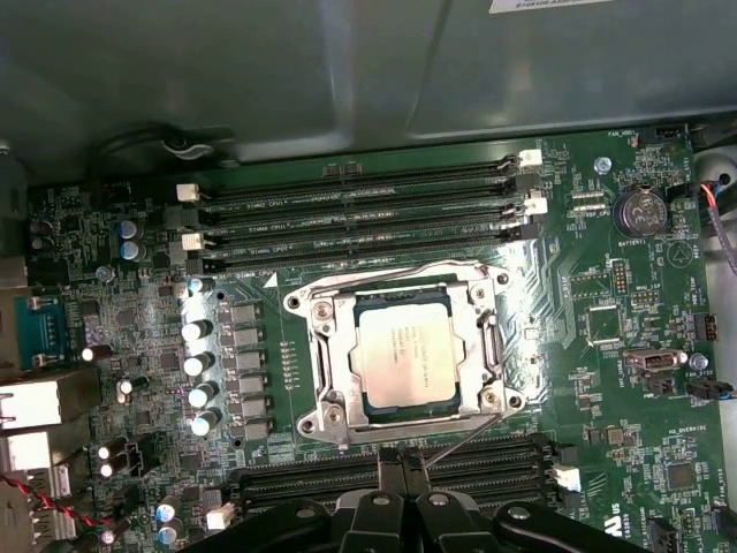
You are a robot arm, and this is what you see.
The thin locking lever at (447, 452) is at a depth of 20.2cm.
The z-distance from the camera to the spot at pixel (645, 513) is 20.9cm.
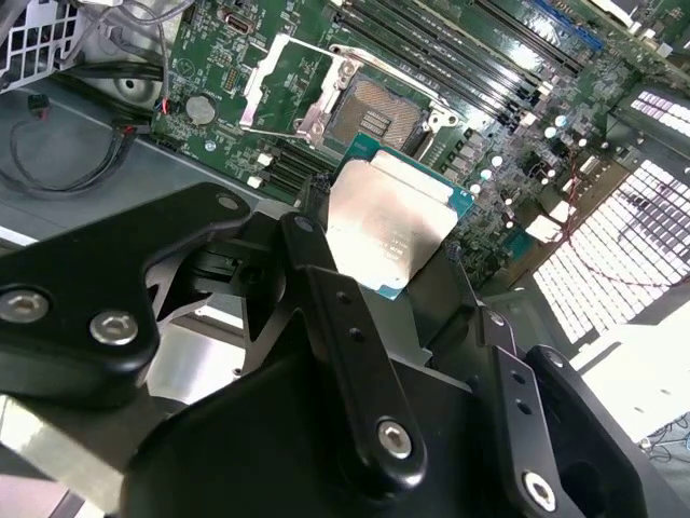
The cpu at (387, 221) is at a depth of 15.2cm.
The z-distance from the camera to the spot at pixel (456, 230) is 35.8cm.
